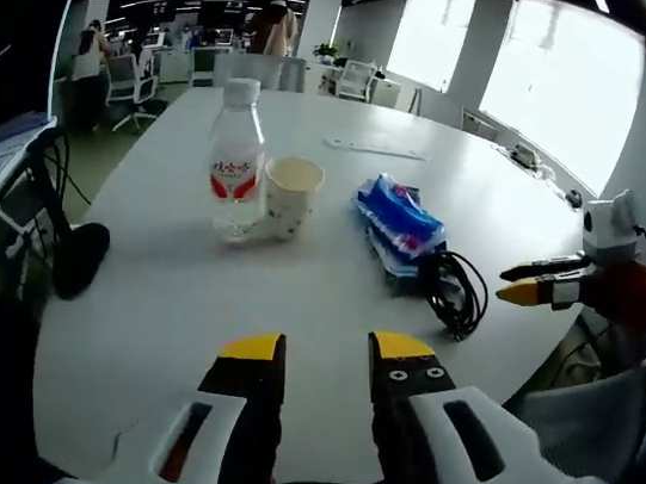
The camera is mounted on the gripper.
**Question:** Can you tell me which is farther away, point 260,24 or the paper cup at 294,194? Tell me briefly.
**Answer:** Point 260,24, I'd say.

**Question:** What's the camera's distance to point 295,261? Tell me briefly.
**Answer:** Close to 28.0 cm.

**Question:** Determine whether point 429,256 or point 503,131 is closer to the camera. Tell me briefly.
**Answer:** Point 429,256 is the nearer one.

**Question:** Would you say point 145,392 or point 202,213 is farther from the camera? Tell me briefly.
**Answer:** My answer is point 202,213.

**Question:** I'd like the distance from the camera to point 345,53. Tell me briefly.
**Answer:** The camera is 470.4 cm from point 345,53.

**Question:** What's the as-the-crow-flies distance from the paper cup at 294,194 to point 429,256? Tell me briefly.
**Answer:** My estimate is 16.9 cm.

